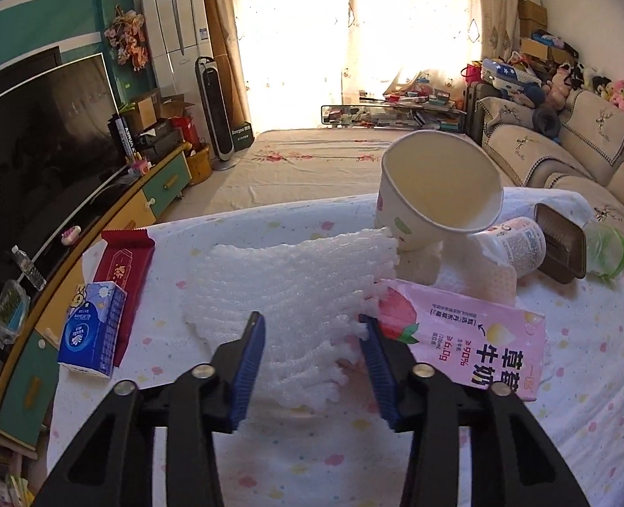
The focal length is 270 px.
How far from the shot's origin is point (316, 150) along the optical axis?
1732mm

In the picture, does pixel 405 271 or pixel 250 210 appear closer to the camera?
pixel 405 271

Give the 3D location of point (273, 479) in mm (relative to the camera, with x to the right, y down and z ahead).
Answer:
(-20, 117, 103)

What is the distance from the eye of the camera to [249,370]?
87 mm

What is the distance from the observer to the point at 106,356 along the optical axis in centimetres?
14.6

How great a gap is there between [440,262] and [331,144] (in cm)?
184.4

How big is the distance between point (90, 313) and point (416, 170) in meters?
0.241

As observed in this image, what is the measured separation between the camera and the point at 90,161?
1.157 metres

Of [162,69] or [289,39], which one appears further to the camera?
[289,39]

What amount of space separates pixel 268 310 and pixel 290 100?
2.616 metres

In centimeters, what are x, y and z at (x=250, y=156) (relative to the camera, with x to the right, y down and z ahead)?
(-42.7, -67.6, 177.9)

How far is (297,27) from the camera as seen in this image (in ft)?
5.904

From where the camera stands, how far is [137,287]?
192 millimetres

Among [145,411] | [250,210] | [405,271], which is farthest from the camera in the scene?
[250,210]

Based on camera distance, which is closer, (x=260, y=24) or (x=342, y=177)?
(x=342, y=177)

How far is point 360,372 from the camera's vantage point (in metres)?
0.144

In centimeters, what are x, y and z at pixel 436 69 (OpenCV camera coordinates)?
(117.1, -172.0, 190.6)

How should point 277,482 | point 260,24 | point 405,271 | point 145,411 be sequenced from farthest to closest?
point 260,24 > point 405,271 > point 277,482 > point 145,411

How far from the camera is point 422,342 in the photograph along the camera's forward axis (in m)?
0.115

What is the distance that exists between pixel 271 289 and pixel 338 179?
4.336 feet

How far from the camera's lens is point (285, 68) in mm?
2079

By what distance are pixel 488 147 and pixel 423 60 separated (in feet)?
3.611

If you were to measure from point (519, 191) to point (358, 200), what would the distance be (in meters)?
0.194
